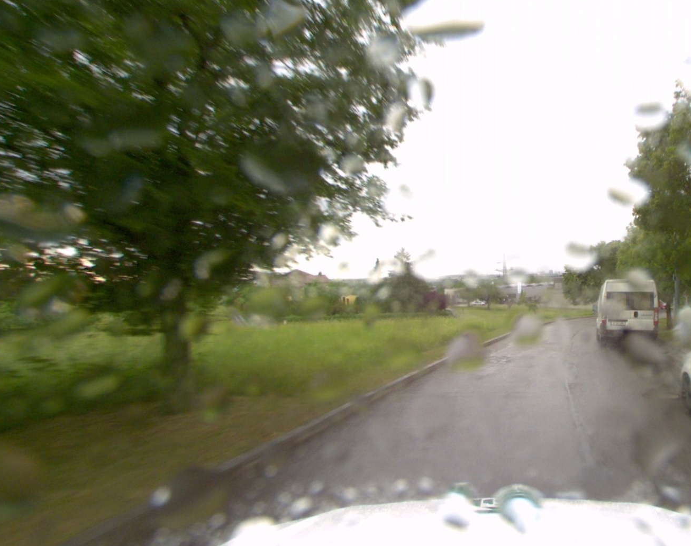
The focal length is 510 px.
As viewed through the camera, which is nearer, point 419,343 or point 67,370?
point 67,370

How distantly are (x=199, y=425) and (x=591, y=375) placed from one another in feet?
25.3

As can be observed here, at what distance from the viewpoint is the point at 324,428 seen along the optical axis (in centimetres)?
676

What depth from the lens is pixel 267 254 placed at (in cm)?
815

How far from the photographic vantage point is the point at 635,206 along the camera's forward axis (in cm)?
1250

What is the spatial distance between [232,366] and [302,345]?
4038 mm

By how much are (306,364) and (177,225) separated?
15.4 ft

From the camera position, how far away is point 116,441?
6.15 metres

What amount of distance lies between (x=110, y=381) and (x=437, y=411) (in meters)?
4.99

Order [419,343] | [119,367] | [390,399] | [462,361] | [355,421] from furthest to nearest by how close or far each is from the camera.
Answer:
[419,343] > [462,361] > [119,367] > [390,399] > [355,421]

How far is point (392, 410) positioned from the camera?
768 cm

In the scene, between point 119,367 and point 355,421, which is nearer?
point 355,421

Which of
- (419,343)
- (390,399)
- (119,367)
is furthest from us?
(419,343)

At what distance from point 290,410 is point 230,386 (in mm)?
2058

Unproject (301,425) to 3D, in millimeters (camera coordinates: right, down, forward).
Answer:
(-474, 1845, 6552)

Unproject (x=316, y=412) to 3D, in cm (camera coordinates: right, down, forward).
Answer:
(-33, 188, 726)

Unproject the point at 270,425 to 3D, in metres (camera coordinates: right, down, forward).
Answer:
(-0.82, 1.81, 6.51)

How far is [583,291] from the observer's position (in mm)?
57025

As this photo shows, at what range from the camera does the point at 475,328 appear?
24836 millimetres

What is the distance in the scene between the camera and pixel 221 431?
6197 millimetres

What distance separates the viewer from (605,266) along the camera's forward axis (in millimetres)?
70064

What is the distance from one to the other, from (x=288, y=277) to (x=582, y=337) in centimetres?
1890

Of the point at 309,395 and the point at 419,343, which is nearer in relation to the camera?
the point at 309,395
